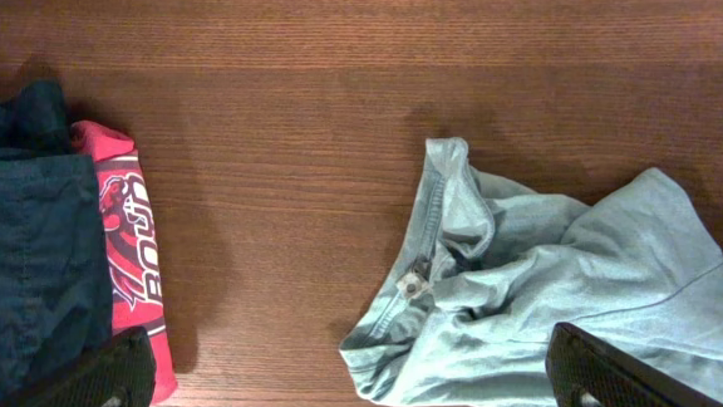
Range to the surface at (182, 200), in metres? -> 0.306 m.
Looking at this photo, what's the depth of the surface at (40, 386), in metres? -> 0.065 m.
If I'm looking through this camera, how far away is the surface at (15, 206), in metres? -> 0.243 m.
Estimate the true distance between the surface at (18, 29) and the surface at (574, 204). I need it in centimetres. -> 42.7 cm.
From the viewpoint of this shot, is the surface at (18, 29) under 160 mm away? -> No.
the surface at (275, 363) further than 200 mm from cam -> Yes.
